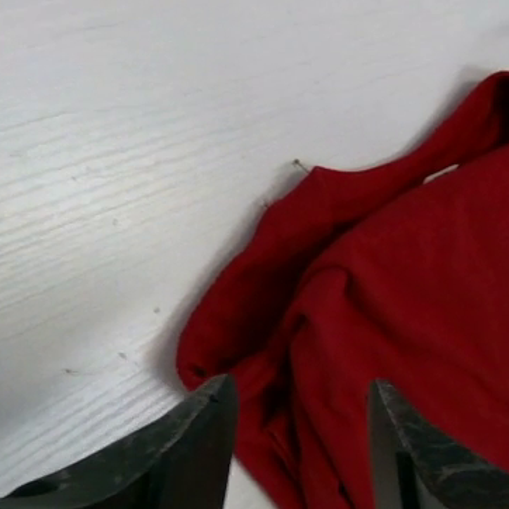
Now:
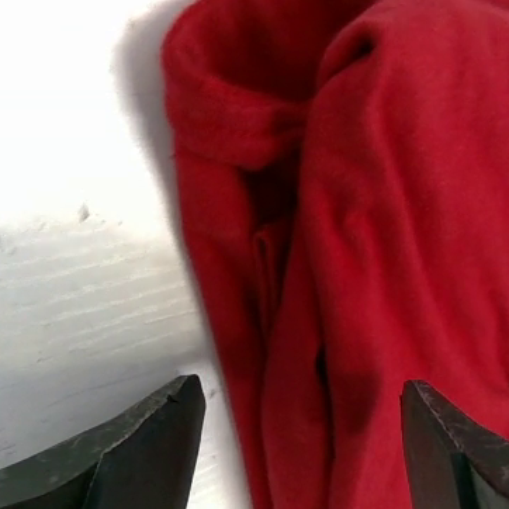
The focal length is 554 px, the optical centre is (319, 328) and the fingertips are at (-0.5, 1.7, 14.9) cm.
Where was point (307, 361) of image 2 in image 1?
[333, 488]
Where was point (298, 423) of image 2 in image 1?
out of view
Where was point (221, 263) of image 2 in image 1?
[252, 450]
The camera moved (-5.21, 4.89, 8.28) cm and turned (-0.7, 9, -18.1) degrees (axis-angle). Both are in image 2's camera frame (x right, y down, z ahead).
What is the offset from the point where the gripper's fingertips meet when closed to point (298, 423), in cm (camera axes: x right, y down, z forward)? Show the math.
Same point in image 1: out of view, so can't triangulate
Depth by eye ≈ 15.9 cm
Right of the camera = (x - centre x) · depth / focal length = (298 - 319) · 15.9 / 554 = -0.6 cm
Down from the camera = (y - centre y) · depth / focal length = (423 - 328) · 15.9 / 554 = 2.7 cm
From the fingertips = (right, down, depth) - fingertips = (-0.6, 2.7, 15.9) - (-0.5, 1.7, 14.9) = (-0.1, 1.0, 1.0) cm
Would the fingertips close on that exact spot? maybe
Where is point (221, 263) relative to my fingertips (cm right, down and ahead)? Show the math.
Same point in image 1: (252, 450)
Lens distortion: small
Without the rotation = (252, 450) rotated by (0.7, -9, 18.1) degrees = (128, 406)
Disparity in y = 406 - 263 = 143 px
Pixels from centre = 406 - 328 = 78 px
Depth = (focal length · move down - pixels from centre · move ahead) / disparity = (554 · 4.89 - 78 · 8.28) / 143 = (2709.06 - 645.84) / 143 = 2063.22 / 143 = 14.4 cm
Right of the camera = (x - centre x) · depth / focal length = (221 - 319) · 14.4 / 554 = -2.5 cm
Down from the camera = (y - centre y) · depth / focal length = (263 - 328) · 14.4 / 554 = -1.7 cm
From the fingertips = (right, down, depth) - fingertips = (-2.5, -1.7, 14.4) - (-0.5, 1.7, 14.9) = (-2.0, -3.4, -0.5) cm
Would the fingertips close on that exact spot? no
